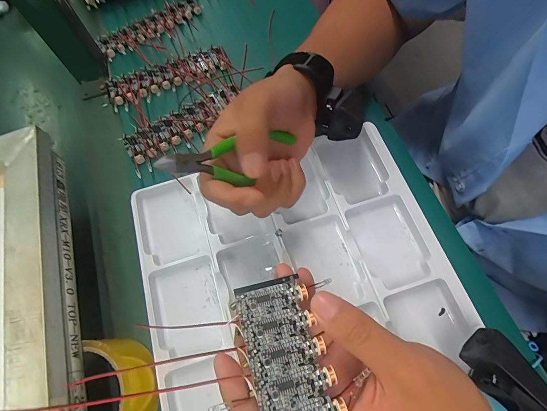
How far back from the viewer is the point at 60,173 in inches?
12.36

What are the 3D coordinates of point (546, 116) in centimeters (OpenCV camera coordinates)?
(20.8, -6.8, 24.0)

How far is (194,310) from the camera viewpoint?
0.299m

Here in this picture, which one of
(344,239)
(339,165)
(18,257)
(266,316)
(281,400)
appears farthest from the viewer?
(339,165)

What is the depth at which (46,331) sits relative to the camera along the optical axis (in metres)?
0.226

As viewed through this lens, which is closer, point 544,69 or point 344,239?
point 544,69

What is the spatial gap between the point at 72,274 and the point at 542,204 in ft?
1.467

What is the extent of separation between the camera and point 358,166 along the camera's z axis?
35.4 cm

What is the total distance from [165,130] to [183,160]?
189 millimetres

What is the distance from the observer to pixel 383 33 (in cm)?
37.5

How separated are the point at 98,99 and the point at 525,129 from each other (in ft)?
1.545

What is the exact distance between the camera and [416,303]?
298mm

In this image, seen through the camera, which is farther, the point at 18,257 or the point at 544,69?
the point at 18,257

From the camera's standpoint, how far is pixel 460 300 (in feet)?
0.926

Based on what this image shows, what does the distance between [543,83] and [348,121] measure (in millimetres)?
139

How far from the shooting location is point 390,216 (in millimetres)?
325

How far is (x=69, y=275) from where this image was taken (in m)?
0.272

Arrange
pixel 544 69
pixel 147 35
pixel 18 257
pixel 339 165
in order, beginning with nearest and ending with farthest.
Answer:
1. pixel 544 69
2. pixel 18 257
3. pixel 339 165
4. pixel 147 35

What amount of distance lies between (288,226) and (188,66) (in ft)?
0.866

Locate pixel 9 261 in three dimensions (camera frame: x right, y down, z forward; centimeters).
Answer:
(-20.4, 4.3, 24.3)

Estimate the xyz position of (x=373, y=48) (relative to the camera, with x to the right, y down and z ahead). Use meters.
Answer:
(0.120, -0.189, 0.380)

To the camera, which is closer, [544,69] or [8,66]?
[544,69]

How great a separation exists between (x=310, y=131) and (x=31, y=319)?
10.42 inches
